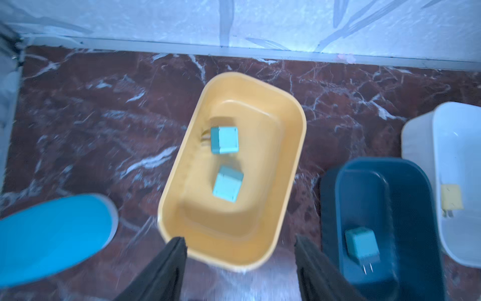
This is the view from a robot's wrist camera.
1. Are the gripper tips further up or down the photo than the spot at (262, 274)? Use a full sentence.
The gripper tips are further up in the photo.
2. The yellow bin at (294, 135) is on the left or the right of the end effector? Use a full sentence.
To bring the tool in line with the yellow bin at (294, 135), nudge it right.
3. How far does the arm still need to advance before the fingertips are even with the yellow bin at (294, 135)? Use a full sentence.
In the pointing direction, the distance still to close between the jaws and the yellow bin at (294, 135) is 19.2 cm.
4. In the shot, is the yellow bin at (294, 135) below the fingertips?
No.
